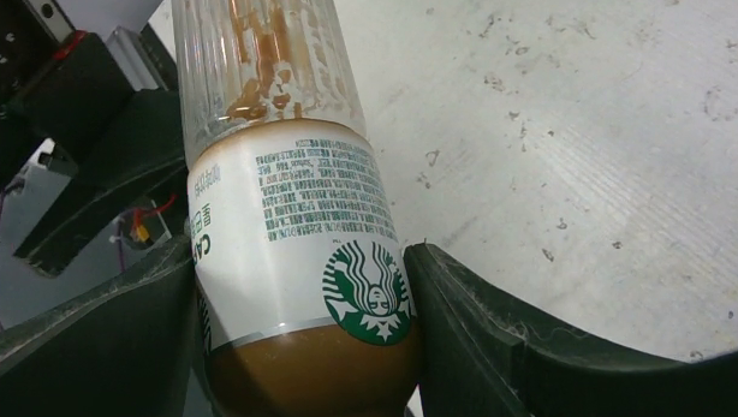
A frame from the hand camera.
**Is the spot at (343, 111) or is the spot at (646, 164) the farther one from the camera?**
The spot at (646, 164).

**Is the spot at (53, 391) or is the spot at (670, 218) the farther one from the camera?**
The spot at (670, 218).

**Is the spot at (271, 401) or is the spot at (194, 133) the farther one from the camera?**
The spot at (194, 133).

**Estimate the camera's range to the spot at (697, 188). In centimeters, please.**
35.9 centimeters.

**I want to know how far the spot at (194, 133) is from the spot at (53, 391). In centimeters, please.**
8.1 centimeters.

